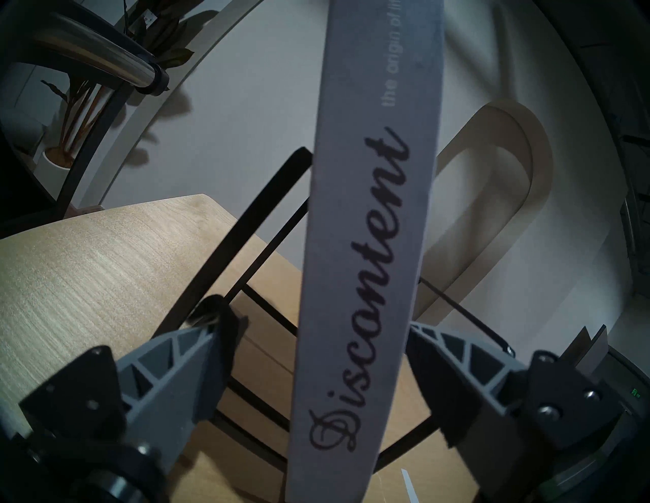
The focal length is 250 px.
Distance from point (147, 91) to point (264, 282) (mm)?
They're about 255 millimeters apart.
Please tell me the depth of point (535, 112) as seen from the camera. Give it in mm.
The camera is 1235 millimeters from point (535, 112).
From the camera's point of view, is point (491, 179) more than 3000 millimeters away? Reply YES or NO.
NO.
